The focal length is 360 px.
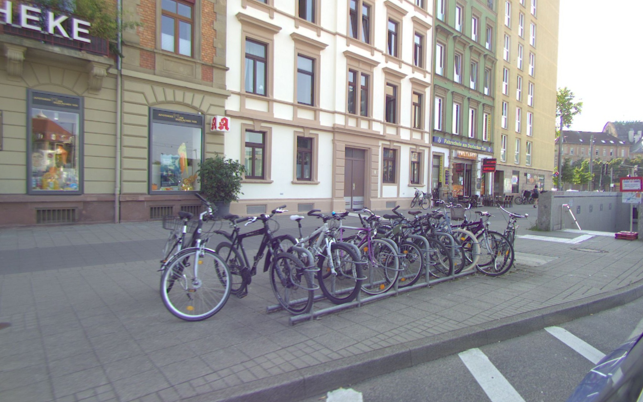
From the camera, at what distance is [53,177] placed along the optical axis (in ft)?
32.9

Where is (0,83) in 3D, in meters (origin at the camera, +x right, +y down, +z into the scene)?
(-8.25, -2.90, 8.97)

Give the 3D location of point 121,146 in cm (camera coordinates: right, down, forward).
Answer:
(-614, -162, 1082)

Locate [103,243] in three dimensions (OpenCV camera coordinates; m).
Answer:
(-4.79, 0.89, 7.77)

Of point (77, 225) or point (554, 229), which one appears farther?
point (554, 229)

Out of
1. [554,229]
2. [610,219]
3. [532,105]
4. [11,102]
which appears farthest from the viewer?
[532,105]

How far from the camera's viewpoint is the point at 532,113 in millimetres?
34498

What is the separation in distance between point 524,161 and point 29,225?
35364mm

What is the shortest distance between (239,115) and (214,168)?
2.50 m

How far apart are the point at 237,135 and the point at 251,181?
1.79m

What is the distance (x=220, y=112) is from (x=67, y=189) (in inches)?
211

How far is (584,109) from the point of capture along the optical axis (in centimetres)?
5228

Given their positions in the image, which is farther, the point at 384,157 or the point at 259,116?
the point at 384,157

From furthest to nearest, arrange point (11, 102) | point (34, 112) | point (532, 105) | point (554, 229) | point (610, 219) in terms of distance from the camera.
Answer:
point (532, 105) > point (610, 219) > point (554, 229) > point (34, 112) > point (11, 102)

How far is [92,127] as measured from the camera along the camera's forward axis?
10350 millimetres

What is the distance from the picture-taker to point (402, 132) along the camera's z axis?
20555 millimetres

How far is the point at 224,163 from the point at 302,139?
7.98 metres

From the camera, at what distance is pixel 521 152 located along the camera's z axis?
107 ft

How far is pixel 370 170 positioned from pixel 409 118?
461 centimetres

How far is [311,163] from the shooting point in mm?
16395

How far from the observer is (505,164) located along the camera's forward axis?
30.2 meters

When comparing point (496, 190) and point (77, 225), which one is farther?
point (496, 190)

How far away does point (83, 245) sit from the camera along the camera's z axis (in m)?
7.38
